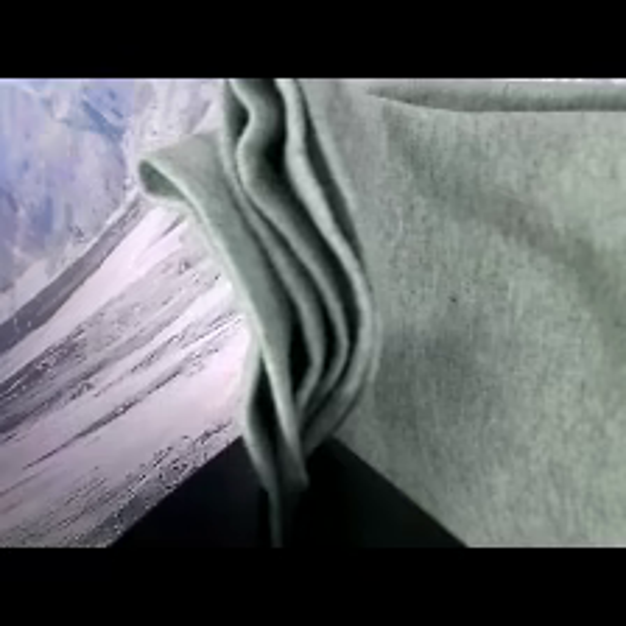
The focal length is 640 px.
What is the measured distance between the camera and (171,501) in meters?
0.135

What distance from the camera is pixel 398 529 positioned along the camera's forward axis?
5.01 inches

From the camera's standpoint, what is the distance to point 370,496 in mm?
140

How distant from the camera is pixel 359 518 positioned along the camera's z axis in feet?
0.426

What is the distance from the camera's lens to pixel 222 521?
0.424 feet
